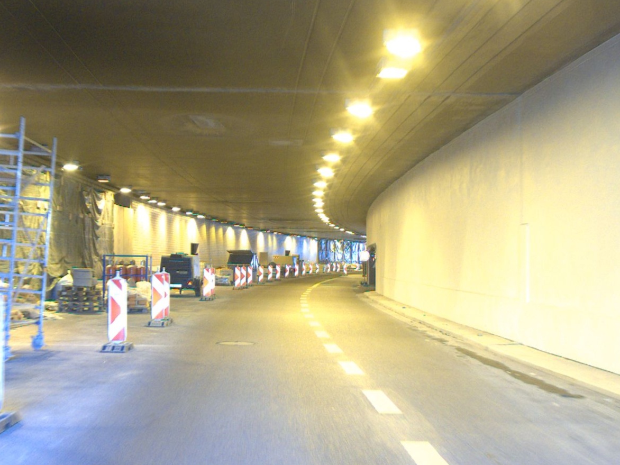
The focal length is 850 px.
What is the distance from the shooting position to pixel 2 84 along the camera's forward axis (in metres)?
15.1

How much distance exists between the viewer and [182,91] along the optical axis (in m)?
15.6

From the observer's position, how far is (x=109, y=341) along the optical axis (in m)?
15.8

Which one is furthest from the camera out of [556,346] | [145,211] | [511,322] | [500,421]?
[145,211]

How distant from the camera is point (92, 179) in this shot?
32.7 metres

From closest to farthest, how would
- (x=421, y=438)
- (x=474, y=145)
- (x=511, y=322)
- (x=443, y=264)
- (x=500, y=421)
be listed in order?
1. (x=421, y=438)
2. (x=500, y=421)
3. (x=511, y=322)
4. (x=474, y=145)
5. (x=443, y=264)

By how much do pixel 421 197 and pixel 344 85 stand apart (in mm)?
11759

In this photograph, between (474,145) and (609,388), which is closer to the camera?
(609,388)

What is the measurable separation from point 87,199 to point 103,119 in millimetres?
13706

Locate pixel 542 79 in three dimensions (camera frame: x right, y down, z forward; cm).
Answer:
(385, -242, 1457)

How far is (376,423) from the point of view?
27.0 feet

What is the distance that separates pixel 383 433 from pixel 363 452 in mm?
912

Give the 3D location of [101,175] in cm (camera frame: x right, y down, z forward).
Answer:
(-777, -203, 3142)

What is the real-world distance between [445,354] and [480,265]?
467 cm

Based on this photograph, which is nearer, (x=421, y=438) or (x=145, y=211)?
(x=421, y=438)

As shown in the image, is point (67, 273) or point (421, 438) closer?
point (421, 438)

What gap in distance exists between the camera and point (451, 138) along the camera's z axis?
21.5 meters

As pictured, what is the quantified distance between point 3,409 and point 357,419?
133 inches

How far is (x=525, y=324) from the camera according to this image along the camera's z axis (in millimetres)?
15653

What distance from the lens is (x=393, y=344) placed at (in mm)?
16176

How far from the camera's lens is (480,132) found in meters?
18.9

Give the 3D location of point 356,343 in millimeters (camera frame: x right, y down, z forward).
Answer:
(883, 2007, 16207)

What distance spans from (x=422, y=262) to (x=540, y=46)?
1428cm
